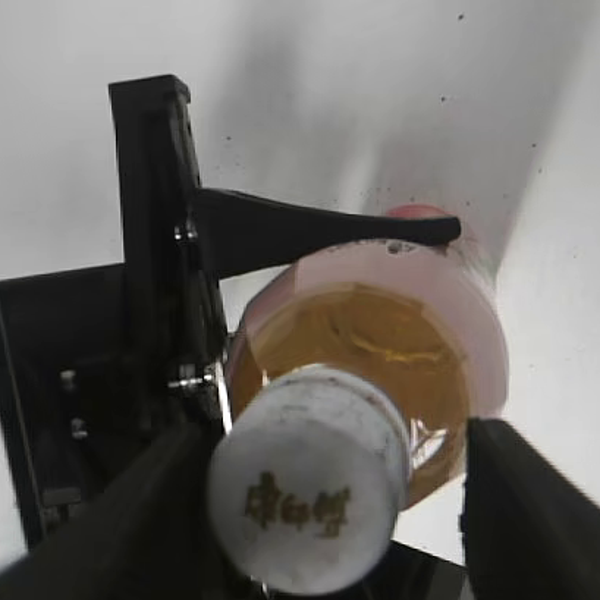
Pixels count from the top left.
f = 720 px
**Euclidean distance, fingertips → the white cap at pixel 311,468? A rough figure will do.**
3 centimetres

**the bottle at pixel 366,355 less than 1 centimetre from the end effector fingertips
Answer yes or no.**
No

